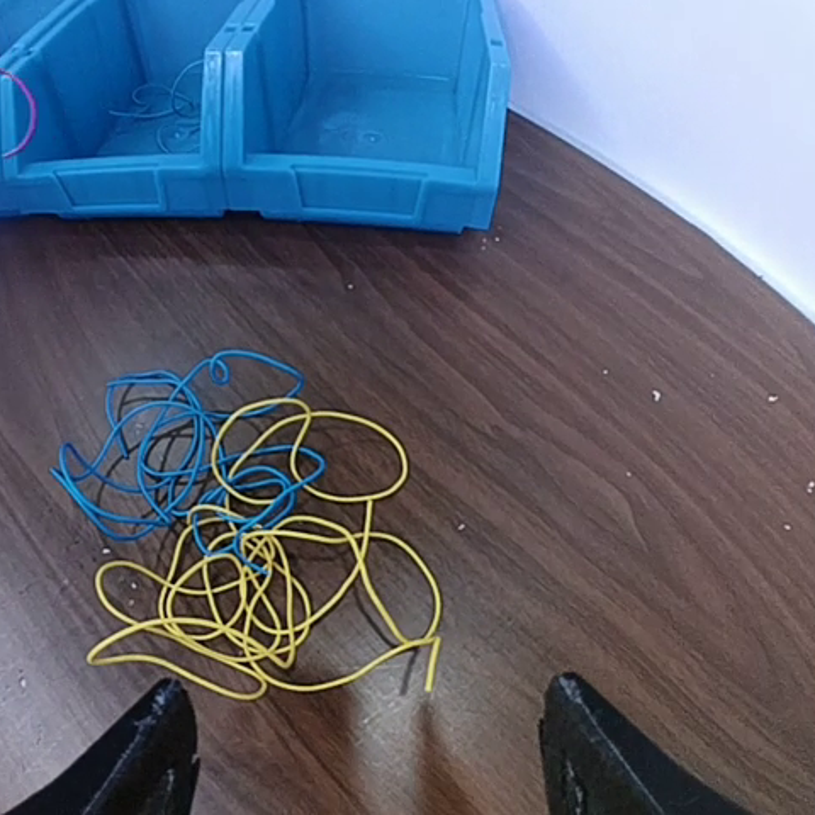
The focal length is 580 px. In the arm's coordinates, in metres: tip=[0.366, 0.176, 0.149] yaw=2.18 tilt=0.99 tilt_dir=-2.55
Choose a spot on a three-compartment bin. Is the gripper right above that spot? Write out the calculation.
Three-compartment bin: at (150, 179)
Spot straight below the gripper: (359, 725)
Offset right in the picture ≈ -0.121 m
Offset up in the picture ≈ 0.272 m
Picture right, in the arm's axes = (cos(yaw), sin(yaw)) = (cos(2.18), sin(2.18)) = (-0.572, 0.820)
Picture up, in the arm's axes = (-sin(yaw), cos(yaw)) = (-0.820, -0.572)
Move = offset right · picture right + offset up · picture up = -0.121 · (-0.572, 0.820) + 0.272 · (-0.820, -0.572) = (-0.154, -0.255) m
Goal = tip + move = (0.366, 0.176) + (-0.154, -0.255) = (0.212, -0.079) m
Distance to move = √((-0.154)² + (-0.255)²) = 0.298 m
Lined up (within 0.02 m)? 0.298 ≥ 0.02, so no
